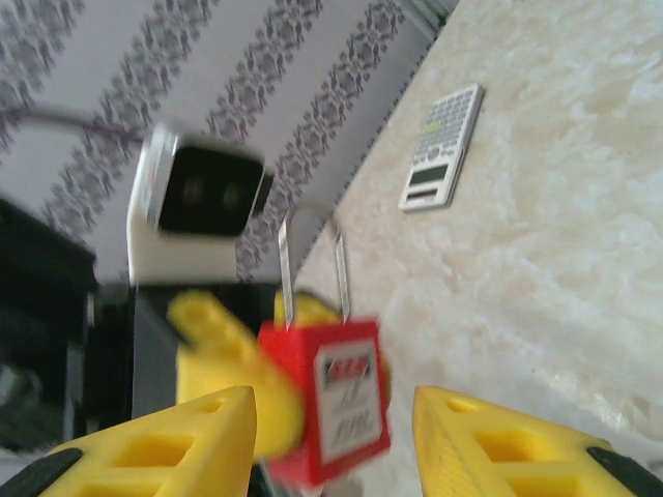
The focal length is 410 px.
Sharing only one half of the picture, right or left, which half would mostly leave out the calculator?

left

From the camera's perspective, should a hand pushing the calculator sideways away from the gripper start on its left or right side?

left

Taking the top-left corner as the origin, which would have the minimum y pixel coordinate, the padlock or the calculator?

the calculator

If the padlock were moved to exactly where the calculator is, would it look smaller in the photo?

yes

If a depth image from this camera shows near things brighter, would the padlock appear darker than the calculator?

no

